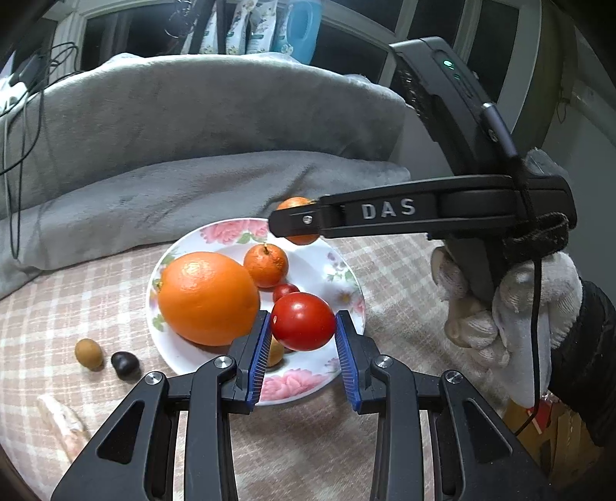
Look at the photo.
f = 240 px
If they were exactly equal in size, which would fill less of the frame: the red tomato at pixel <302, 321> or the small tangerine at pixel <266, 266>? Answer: The small tangerine.
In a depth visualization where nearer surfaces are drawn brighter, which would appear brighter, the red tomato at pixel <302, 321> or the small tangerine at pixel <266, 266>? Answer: The red tomato.
